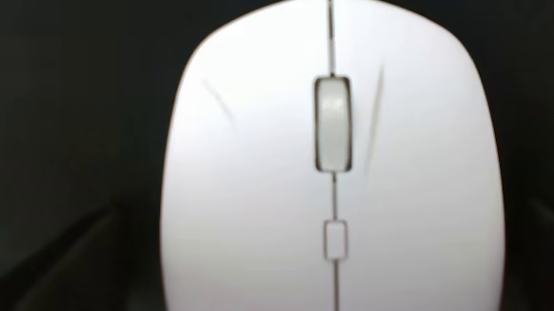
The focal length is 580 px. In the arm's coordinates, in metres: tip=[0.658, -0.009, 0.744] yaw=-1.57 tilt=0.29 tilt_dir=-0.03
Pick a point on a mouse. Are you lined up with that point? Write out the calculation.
Mouse: pixel (333, 169)
Spot straight below the gripper: (318, 227)
Gap right in the picture ≈ 0.002 m
Gap up in the picture ≈ 0.017 m
Picture right, in the arm's axes = (cos(yaw), sin(yaw)) = (cos(-1.57), sin(-1.57)) = (0.001, -1.000)
Picture up, in the arm's axes = (-sin(yaw), cos(yaw)) = (1.000, 0.001)
Move = gap right · picture right + gap up · picture up = 0.002 · (0.001, -1.000) + 0.017 · (1.000, 0.001) = (0.017, -0.002) m
Goal = tip + move = (0.658, -0.009) + (0.017, -0.002) = (0.675, -0.011) m
Distance to move = √(0.017² + (-0.002)²) = 0.017 m
Lined up (within 0.02 m)? 0.017 < 0.02, so yes
